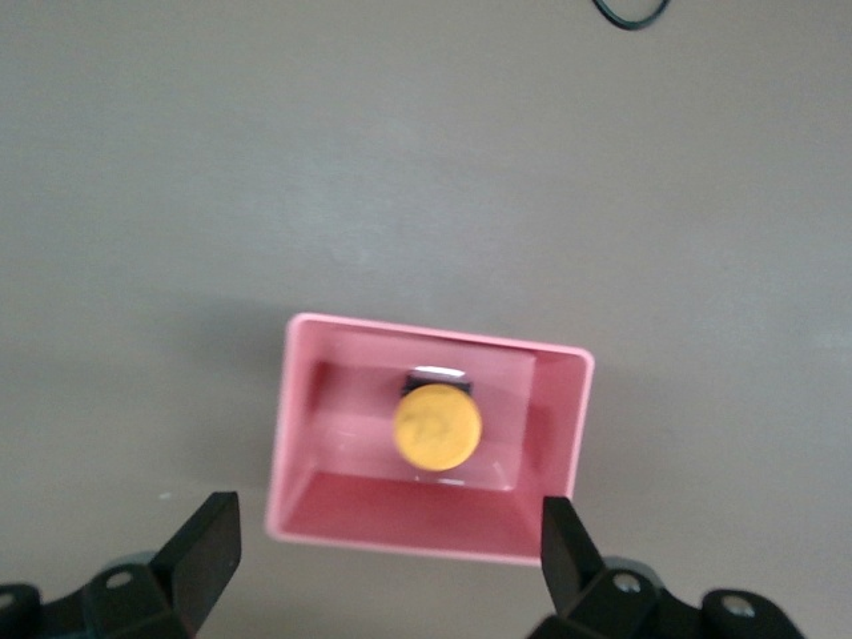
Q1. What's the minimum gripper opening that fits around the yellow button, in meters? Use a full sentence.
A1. The yellow button has a width of 0.039 meters.

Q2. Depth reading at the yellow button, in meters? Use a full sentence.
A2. Measured from the camera, the yellow button is 0.230 meters away.

